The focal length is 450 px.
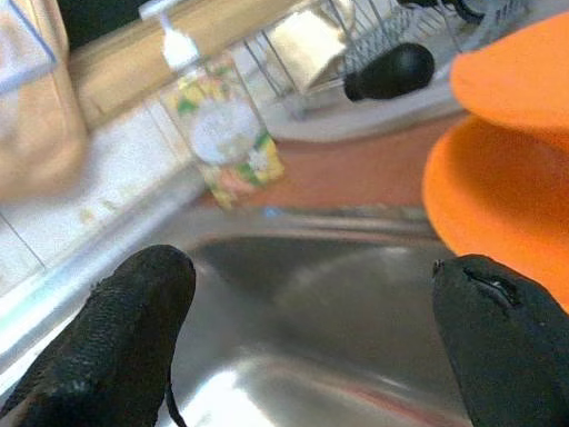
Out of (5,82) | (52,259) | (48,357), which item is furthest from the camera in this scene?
(52,259)

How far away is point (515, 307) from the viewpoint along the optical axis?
7.2 cm

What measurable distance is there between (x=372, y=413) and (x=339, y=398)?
0.033 metres

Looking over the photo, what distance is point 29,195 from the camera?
0.409 meters

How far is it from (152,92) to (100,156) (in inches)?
3.81

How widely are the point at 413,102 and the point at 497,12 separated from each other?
0.181 meters

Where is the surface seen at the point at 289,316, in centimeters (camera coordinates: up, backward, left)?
(-8.9, -38.3, -0.4)

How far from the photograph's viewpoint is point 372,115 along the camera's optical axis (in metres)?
0.405

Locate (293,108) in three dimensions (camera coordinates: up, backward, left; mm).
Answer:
(122, -530, -11)

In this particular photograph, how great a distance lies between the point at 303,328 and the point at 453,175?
0.650 feet

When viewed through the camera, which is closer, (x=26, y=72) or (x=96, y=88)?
(x=26, y=72)

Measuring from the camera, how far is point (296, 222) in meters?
0.335

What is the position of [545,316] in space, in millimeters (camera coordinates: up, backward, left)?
(-16, -69, -40)

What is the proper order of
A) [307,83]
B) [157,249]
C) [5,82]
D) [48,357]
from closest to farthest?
[48,357], [157,249], [5,82], [307,83]

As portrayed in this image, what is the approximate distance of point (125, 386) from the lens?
0.211 ft

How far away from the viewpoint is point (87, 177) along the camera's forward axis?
450mm

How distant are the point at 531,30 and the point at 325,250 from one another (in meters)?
0.177

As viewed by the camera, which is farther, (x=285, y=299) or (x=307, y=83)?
(x=307, y=83)

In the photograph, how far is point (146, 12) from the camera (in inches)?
14.87

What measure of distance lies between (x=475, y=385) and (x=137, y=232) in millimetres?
405

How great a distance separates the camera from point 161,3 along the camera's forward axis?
0.374 metres

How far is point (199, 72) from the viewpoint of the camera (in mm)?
389
